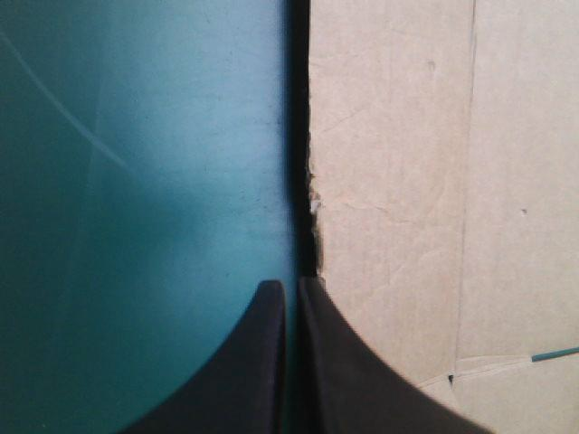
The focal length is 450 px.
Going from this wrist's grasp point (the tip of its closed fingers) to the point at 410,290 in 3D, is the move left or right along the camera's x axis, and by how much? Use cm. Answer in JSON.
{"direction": "right", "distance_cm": 6.5}

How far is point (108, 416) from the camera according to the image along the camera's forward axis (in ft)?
0.642

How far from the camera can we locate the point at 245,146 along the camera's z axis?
0.663 ft

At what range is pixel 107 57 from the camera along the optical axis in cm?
17.9

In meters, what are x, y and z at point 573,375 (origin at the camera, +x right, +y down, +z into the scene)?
(0.184, 0.116, 0.289)

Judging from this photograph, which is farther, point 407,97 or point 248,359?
point 407,97

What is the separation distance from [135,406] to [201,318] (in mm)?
46

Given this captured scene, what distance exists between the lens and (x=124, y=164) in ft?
0.609

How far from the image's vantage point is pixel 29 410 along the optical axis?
0.185 metres

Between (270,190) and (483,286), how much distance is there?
0.462 ft

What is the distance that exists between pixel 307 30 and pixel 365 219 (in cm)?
9.5

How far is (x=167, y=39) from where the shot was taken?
0.609ft

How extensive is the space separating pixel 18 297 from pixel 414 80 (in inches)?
8.08

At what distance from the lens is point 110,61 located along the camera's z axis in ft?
0.589

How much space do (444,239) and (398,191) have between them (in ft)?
0.135

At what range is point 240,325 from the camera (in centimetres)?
9.2

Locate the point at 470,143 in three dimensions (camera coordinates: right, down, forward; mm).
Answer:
(101, -28, 245)

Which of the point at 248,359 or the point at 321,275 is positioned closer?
the point at 248,359

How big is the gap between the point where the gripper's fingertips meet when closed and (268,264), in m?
0.094

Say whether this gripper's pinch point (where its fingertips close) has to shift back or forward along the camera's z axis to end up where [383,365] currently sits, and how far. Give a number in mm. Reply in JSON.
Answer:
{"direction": "back", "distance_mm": 43}

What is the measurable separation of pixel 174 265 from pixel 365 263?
9.5 cm

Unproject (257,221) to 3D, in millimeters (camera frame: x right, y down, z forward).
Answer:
(-13, 13, 209)

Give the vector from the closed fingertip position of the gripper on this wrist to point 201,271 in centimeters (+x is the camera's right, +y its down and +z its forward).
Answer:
(-4.0, 0.3, 8.2)

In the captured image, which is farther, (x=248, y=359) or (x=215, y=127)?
(x=215, y=127)

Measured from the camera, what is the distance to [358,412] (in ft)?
0.202
